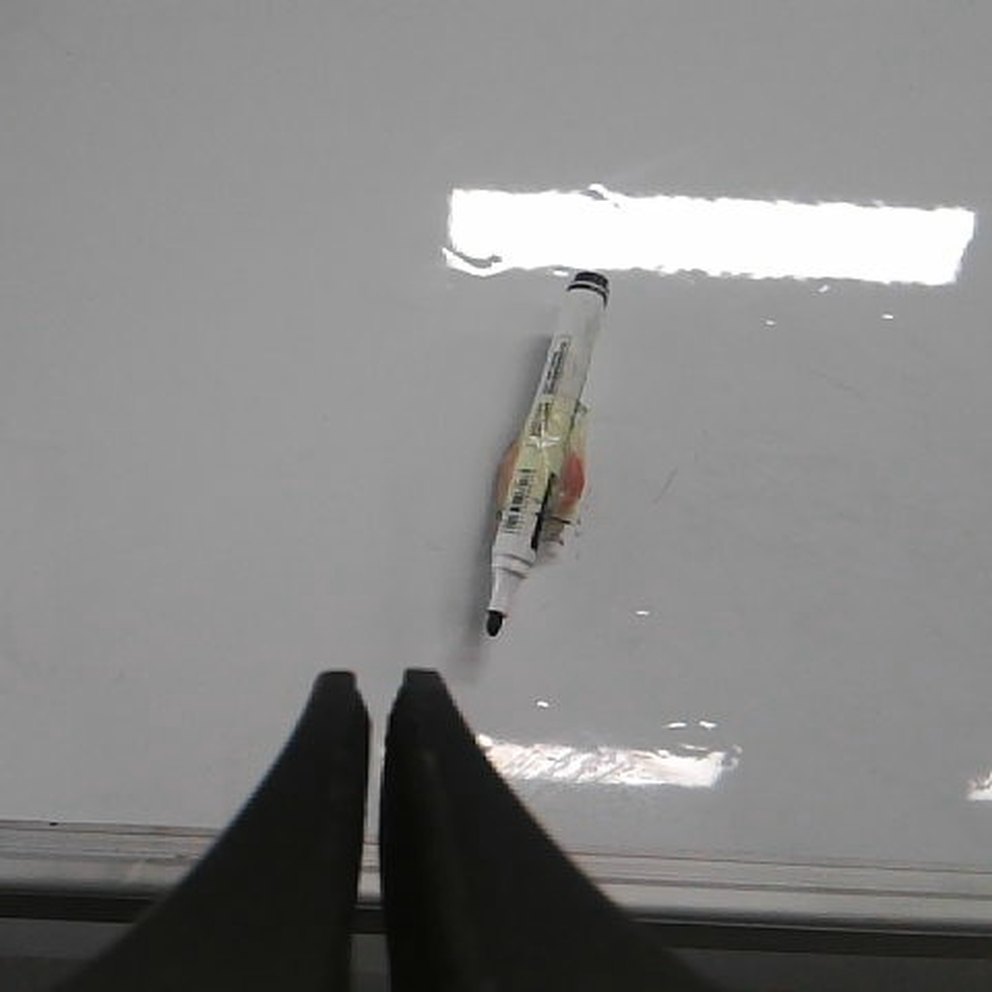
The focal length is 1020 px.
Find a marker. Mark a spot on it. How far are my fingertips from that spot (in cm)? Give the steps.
Where the fingertips would meet: at (378, 744), depth ~ 11.6 cm
Marker: at (544, 457), depth ~ 34.8 cm
Ahead = object depth - fingertip depth = 34.8 - 11.6 = 23.2 cm
Right of the fingertips ~ 5.6 cm
Down from the fingertips ~ -3.2 cm
Distance = sqrt(ahead**2 + right**2 + down**2) = sqrt(23.2**2 + 5.6**2 + (-3.2)**2) = 24.1 cm
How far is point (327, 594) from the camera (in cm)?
35.0
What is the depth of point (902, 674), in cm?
35.3
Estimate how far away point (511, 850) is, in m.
0.08
